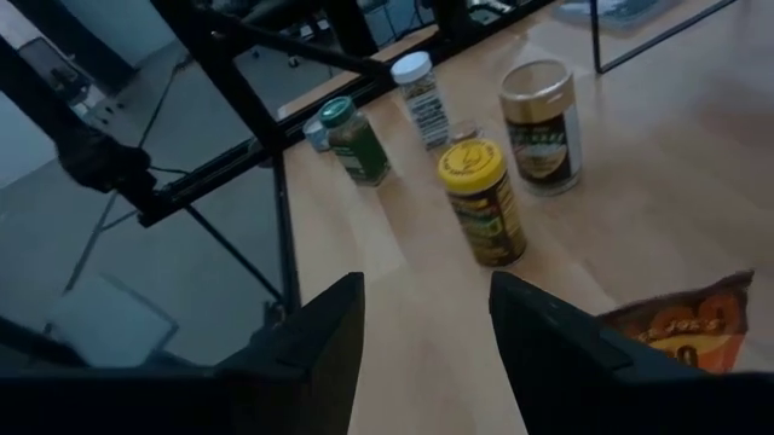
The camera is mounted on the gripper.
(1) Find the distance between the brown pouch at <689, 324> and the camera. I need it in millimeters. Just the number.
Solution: 168
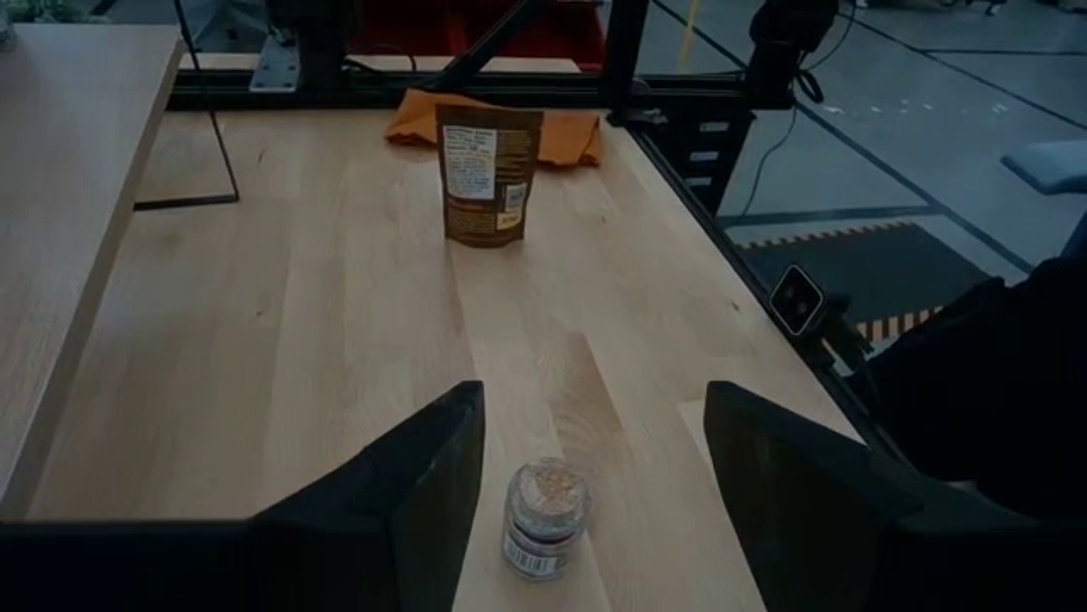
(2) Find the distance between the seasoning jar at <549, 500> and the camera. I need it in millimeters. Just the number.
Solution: 253
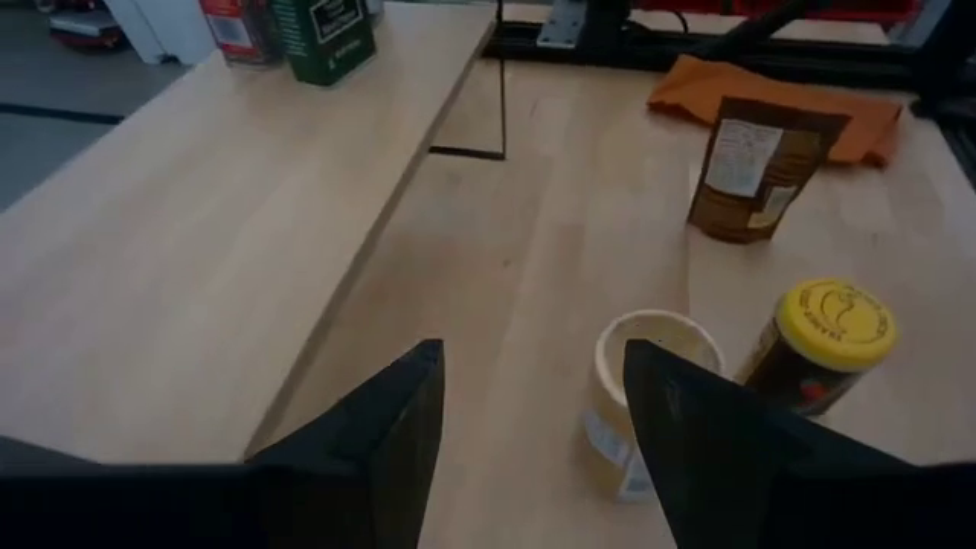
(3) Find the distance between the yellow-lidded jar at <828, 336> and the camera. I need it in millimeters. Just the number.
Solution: 228
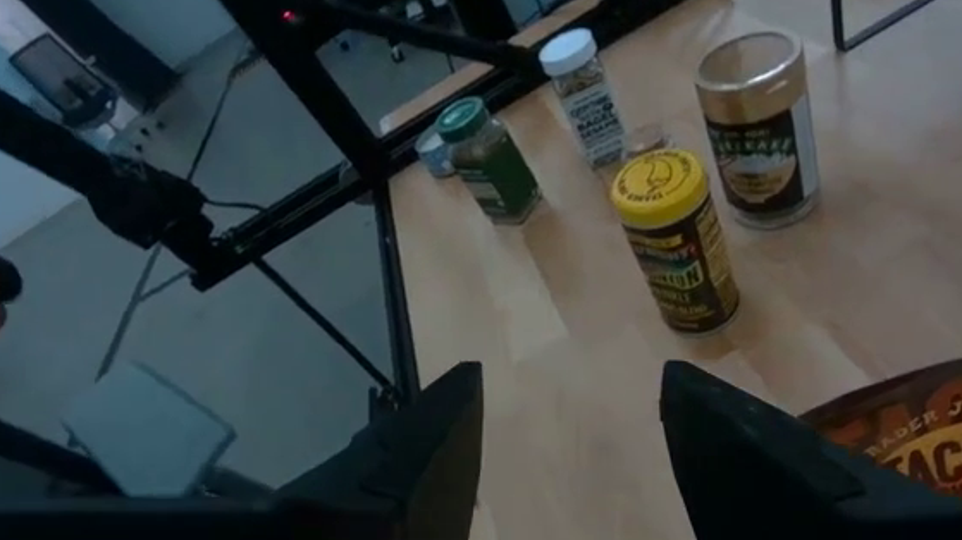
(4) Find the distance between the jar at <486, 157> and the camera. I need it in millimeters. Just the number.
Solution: 453
